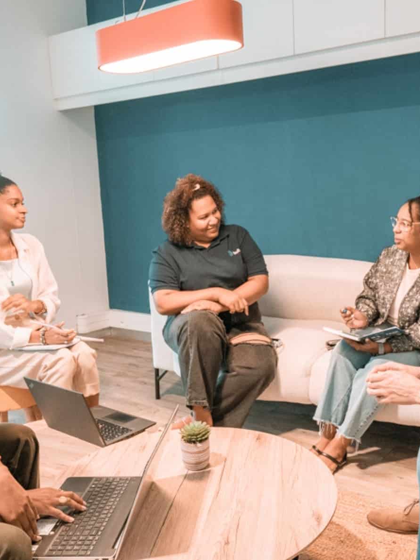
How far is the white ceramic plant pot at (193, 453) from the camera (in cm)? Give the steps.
Endpoints: (195, 442), (195, 471)
Real size ≈ 8.1 cm
Apparent size = 471 - 442 = 29 px
Focal length ≈ 600 px
Depth = focal length × real size / apparent size = 600 × 8.1 / 29 = 167.6 cm
